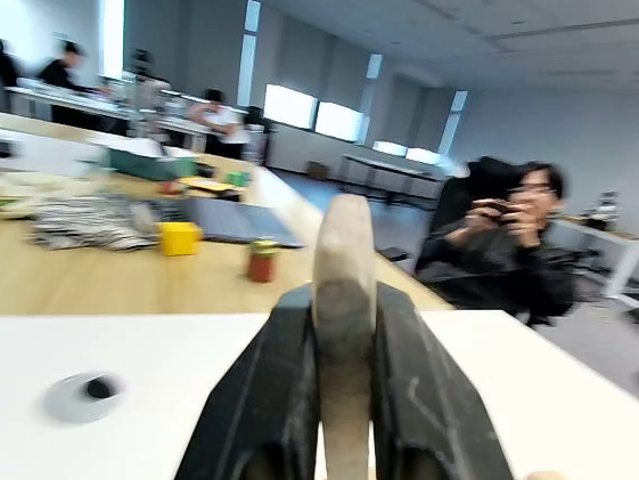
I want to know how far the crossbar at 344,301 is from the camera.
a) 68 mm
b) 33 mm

a)

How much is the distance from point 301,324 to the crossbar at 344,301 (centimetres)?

1.1 cm.

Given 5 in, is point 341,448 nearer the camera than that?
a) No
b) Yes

b)

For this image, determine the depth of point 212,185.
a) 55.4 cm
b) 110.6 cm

b)

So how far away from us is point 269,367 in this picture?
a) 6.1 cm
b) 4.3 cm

a)

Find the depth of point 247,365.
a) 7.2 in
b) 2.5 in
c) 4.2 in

b)

